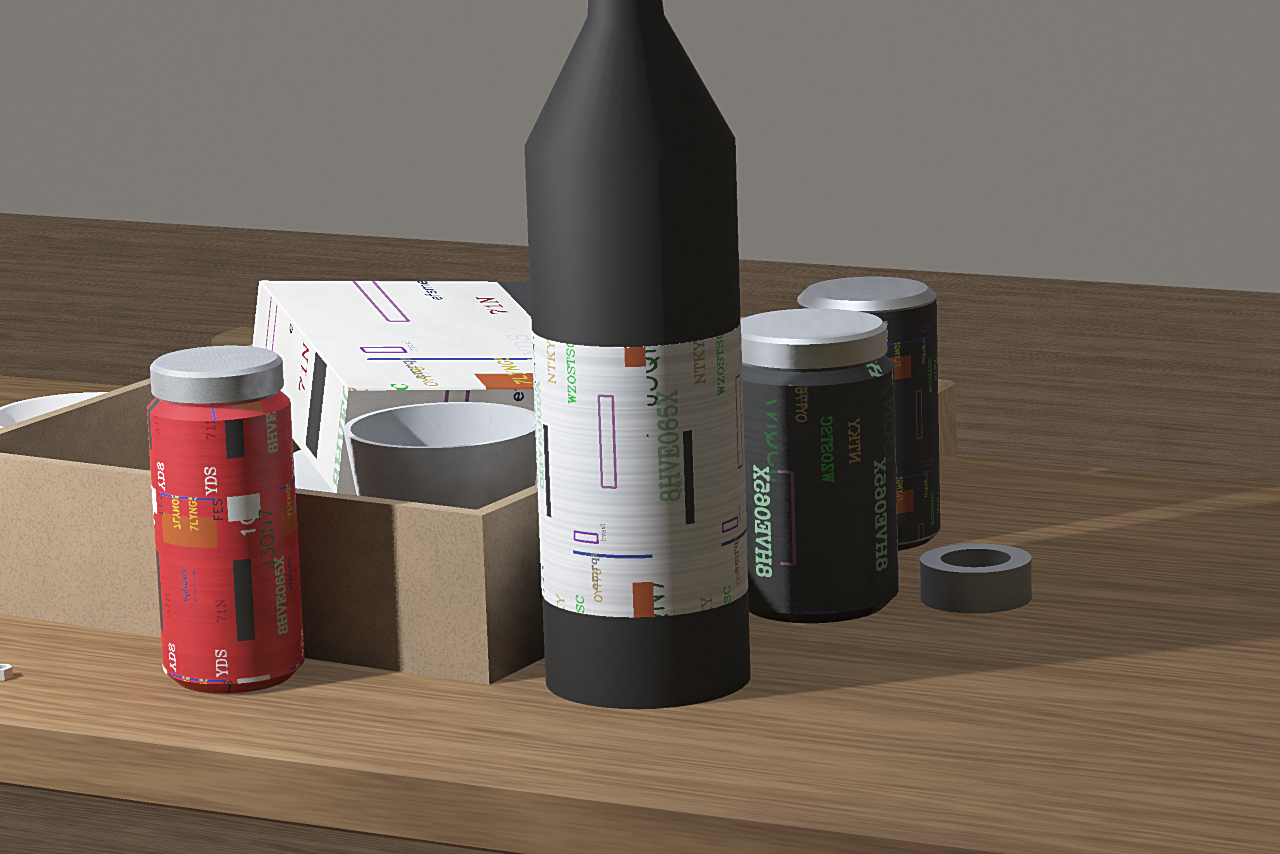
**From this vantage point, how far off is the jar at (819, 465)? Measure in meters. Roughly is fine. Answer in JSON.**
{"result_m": 1.8}

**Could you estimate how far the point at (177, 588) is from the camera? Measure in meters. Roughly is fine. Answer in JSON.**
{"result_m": 1.8}

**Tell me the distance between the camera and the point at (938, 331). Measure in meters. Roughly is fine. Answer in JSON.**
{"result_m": 6.3}

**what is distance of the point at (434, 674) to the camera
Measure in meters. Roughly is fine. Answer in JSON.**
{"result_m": 1.8}

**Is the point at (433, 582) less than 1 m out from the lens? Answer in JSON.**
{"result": false}

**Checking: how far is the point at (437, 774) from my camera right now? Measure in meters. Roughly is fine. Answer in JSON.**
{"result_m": 1.7}

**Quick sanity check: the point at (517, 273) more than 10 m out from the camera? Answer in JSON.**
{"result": false}

